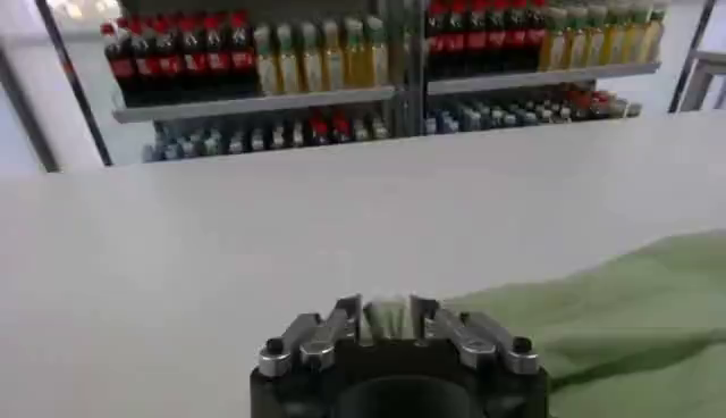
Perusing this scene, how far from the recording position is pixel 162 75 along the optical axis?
113.6cm

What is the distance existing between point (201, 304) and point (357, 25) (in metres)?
1.122

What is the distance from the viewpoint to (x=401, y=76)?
1.191m

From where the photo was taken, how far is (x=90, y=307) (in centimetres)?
29.5

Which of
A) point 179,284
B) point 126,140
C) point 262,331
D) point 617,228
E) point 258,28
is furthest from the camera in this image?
point 126,140

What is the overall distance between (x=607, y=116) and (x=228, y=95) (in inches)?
54.41

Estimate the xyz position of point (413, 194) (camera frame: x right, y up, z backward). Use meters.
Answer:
(0.057, 0.022, -0.436)

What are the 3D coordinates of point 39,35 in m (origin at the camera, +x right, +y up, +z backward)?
(-1.345, 0.737, -1.544)

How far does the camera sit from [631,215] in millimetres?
376

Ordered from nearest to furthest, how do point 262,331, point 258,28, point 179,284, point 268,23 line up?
point 262,331, point 179,284, point 258,28, point 268,23

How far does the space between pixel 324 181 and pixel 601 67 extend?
1.315 metres

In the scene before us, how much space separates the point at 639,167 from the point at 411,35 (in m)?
0.795

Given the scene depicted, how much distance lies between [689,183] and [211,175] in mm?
590

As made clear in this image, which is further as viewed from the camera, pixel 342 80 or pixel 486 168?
pixel 342 80

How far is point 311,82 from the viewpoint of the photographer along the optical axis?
1215 mm

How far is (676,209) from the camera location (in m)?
0.383

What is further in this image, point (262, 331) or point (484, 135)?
point (484, 135)

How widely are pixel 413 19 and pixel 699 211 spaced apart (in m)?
0.903

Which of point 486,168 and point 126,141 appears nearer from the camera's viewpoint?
point 486,168

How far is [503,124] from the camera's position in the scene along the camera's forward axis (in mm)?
1396

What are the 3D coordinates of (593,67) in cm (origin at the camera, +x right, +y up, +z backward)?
(81.3, 51.7, -131.4)

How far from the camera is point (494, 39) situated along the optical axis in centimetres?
124.5

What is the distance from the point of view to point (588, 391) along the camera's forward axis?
0.216 m
